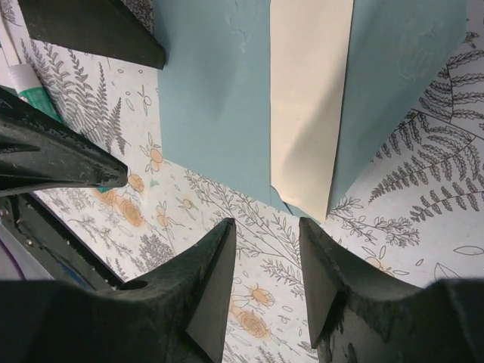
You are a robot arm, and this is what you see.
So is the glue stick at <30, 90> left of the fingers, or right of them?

left

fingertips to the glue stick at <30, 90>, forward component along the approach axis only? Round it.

0.16m

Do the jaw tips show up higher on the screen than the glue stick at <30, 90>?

no

